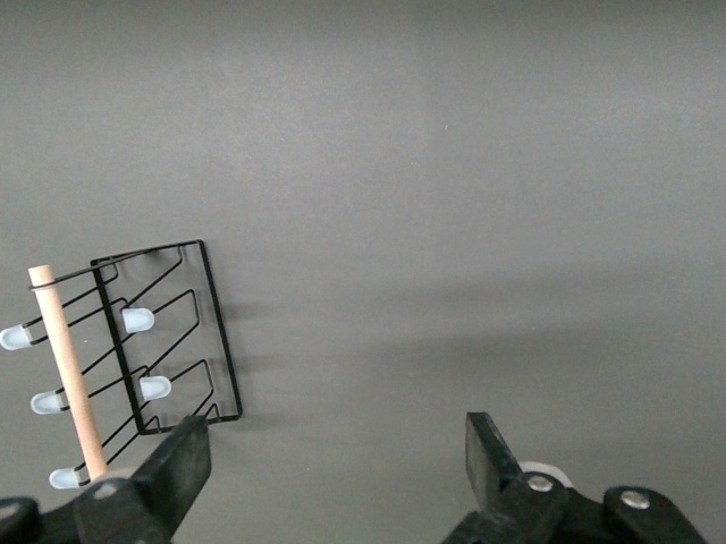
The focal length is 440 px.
camera range to the point at (601,256) (cm) = 51
distance camera to the point at (214,507) (cm) = 58
depth at the point at (526,118) (cm) = 48
